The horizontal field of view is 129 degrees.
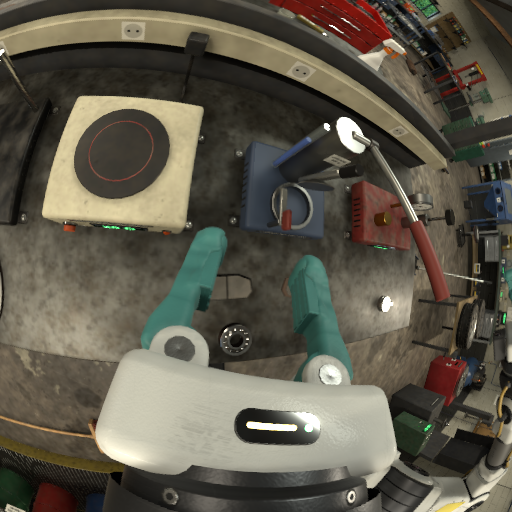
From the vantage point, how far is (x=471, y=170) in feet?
14.285

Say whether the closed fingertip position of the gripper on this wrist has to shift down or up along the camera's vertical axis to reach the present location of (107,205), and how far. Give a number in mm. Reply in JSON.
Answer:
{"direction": "up", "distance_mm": 81}

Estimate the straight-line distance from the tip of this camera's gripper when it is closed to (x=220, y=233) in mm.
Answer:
27

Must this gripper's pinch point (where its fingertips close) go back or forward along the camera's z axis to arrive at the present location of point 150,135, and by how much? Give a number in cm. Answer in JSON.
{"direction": "forward", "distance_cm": 19.0}

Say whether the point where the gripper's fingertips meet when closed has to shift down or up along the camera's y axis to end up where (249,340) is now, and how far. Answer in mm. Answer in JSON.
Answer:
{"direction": "down", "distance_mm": 183}

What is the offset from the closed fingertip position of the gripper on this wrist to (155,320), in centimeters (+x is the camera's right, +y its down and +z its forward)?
(-3.5, 1.9, -5.6)

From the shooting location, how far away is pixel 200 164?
17.82 inches

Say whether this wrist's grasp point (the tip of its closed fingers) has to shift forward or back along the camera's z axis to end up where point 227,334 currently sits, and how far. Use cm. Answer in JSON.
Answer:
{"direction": "forward", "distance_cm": 33.3}

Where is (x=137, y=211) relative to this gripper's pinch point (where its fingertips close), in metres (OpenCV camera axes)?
(-0.186, -0.071, 0.192)

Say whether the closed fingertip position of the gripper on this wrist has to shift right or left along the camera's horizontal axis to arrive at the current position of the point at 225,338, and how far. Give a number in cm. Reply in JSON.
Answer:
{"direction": "left", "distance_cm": 6.6}

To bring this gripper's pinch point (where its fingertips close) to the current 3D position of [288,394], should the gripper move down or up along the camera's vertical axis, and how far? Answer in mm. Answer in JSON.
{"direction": "down", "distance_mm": 29}

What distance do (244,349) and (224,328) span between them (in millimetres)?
66

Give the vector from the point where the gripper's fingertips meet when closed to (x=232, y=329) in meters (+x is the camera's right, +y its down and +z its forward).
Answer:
(-0.052, 0.153, 0.337)

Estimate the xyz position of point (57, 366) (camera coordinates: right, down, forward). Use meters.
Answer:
(-1.252, 0.697, 0.915)

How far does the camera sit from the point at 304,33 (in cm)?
29.5

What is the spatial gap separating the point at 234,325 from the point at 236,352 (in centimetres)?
6.4

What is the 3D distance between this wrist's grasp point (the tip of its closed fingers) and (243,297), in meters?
0.373

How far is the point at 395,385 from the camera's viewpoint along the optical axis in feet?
7.366

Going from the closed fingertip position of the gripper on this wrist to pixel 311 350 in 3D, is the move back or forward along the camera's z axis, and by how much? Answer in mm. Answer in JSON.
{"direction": "back", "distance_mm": 37}

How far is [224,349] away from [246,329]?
65 millimetres
